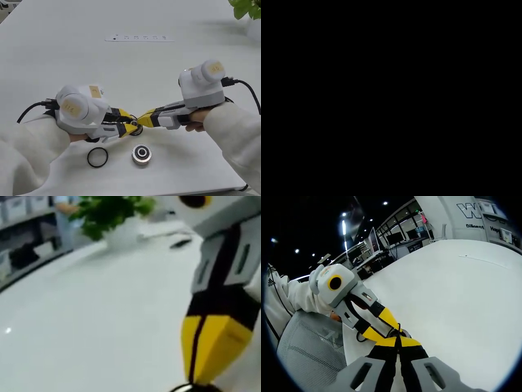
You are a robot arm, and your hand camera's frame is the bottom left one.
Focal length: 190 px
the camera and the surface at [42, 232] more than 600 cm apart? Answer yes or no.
No

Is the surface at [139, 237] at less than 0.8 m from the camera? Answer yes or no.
No

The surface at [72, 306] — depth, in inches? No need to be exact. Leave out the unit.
15

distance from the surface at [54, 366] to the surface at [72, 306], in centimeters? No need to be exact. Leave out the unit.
17

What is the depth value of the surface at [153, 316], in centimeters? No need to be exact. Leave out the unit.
26

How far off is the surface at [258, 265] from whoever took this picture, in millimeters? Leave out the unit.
97

